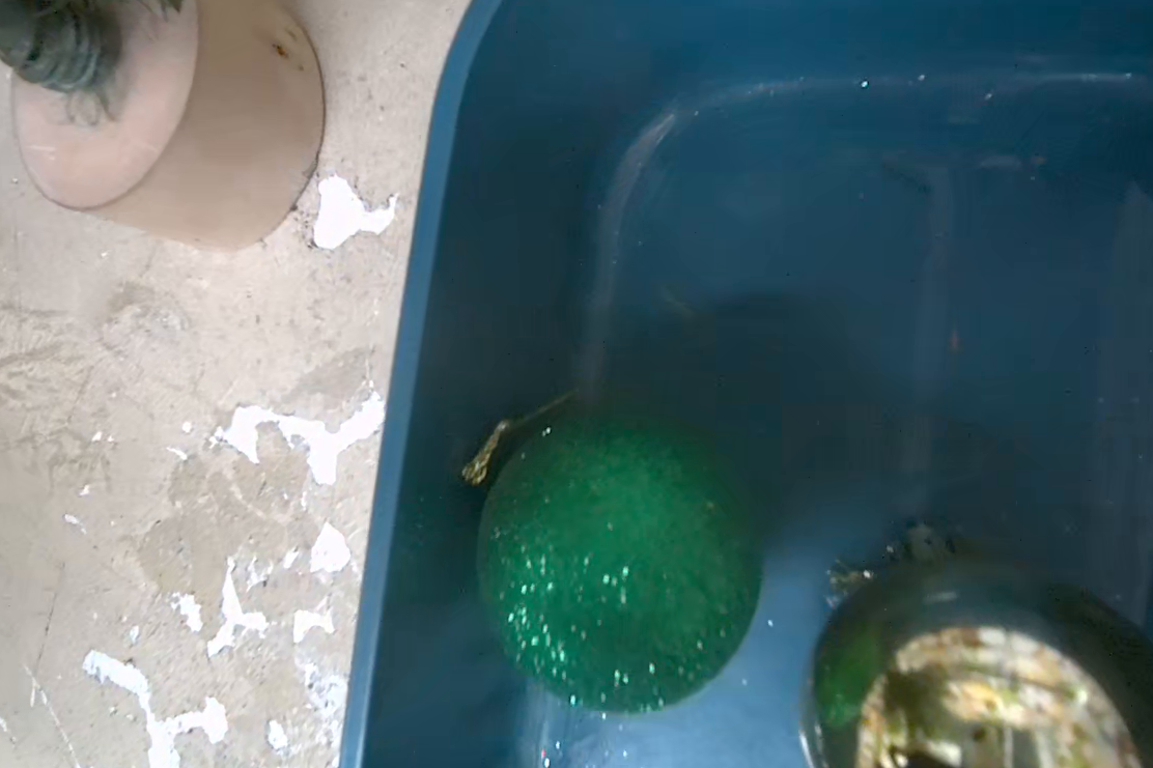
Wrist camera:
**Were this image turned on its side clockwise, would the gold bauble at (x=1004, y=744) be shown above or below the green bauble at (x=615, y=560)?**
below

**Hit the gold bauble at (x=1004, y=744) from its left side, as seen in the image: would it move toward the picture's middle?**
no

